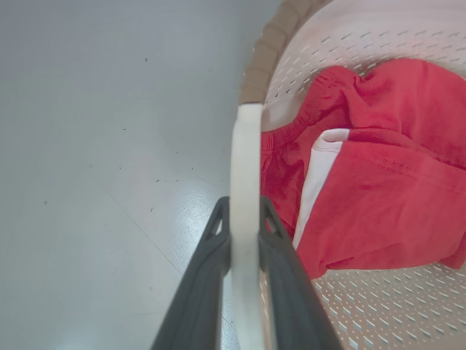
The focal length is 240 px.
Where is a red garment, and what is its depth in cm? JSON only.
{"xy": [405, 193], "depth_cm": 17.8}
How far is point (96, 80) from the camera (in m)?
0.249
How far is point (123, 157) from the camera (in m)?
0.264
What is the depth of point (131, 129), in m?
0.261
